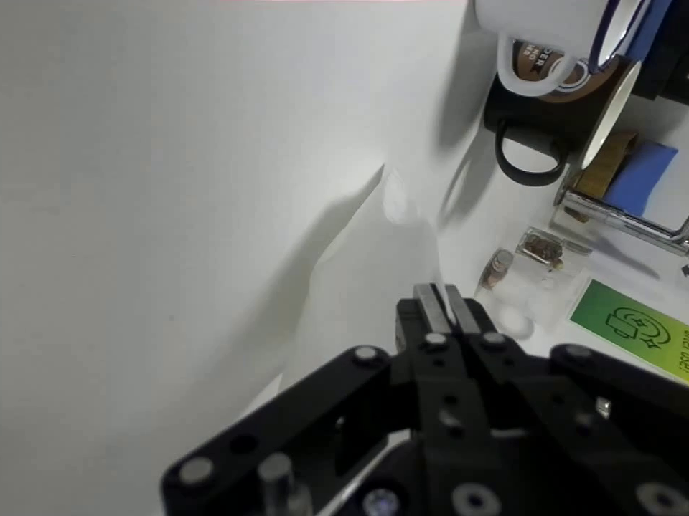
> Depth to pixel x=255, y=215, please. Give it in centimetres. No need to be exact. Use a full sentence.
Measured from the camera, pixel x=255, y=215 is 23 centimetres away.
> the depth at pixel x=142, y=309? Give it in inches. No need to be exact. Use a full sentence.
The camera is separated from pixel x=142, y=309 by 8 inches.
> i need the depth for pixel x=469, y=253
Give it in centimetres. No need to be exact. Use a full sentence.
Pixel x=469, y=253 appears at a camera distance of 64 centimetres.
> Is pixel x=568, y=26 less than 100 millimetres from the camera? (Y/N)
N
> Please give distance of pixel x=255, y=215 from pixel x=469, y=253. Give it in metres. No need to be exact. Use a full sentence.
Between pixel x=255, y=215 and pixel x=469, y=253, the distance is 0.46 metres.
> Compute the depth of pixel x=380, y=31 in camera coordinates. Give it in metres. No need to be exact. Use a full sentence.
The camera sees pixel x=380, y=31 at a depth of 0.24 metres.
